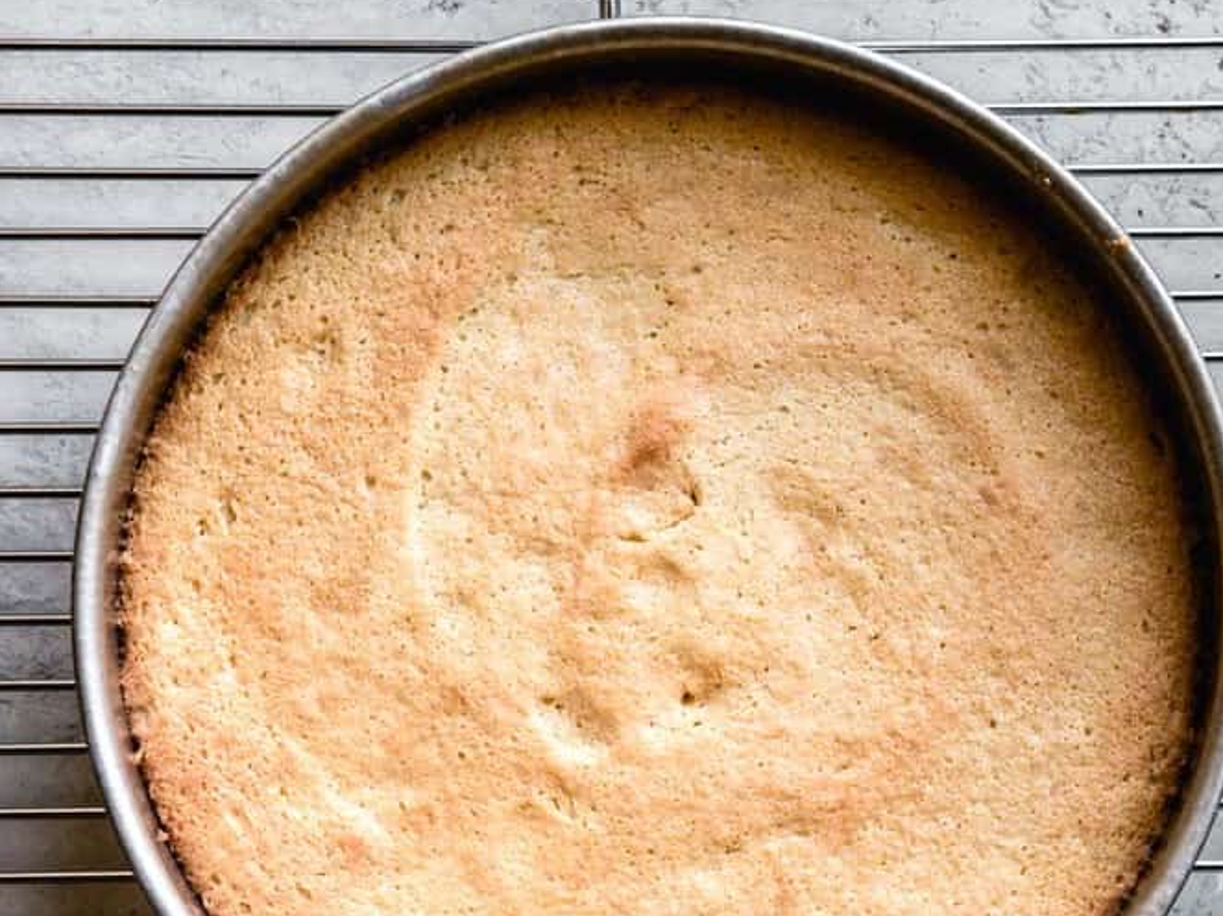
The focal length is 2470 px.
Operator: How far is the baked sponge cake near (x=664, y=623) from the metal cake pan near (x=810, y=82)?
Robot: 10.2 cm
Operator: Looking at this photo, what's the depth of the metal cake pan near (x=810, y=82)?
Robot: 44.8 cm
